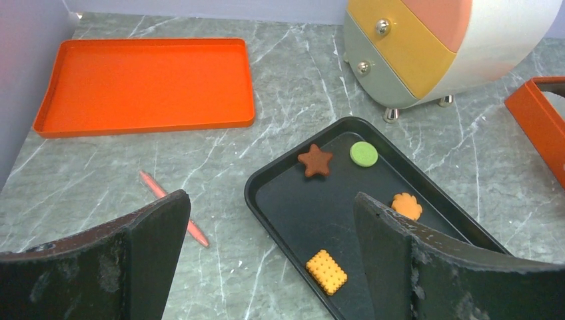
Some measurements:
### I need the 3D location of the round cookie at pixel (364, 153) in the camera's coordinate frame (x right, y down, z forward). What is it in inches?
(5.1, -0.5, 17.9)

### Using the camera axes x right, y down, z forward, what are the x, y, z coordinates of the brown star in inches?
(2.1, -0.2, 16.8)

